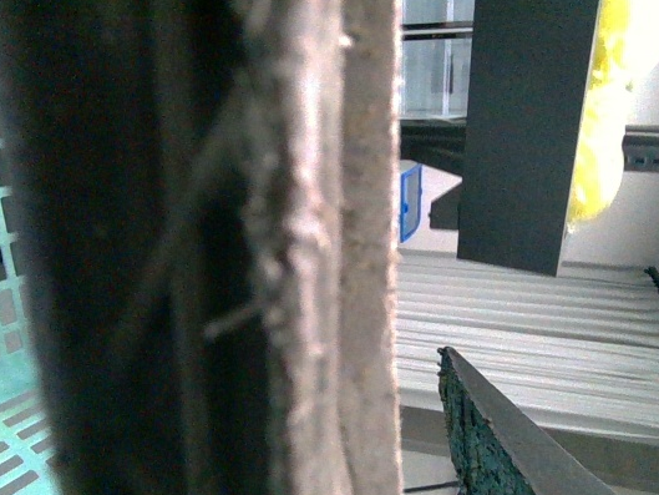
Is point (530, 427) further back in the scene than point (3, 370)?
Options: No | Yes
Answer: No
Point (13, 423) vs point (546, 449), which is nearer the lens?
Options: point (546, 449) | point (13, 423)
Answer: point (546, 449)
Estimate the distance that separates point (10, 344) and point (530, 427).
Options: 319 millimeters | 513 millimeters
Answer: 319 millimeters
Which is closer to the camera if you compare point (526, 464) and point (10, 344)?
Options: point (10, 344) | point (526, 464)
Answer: point (526, 464)
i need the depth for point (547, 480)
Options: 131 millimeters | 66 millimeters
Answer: 66 millimeters
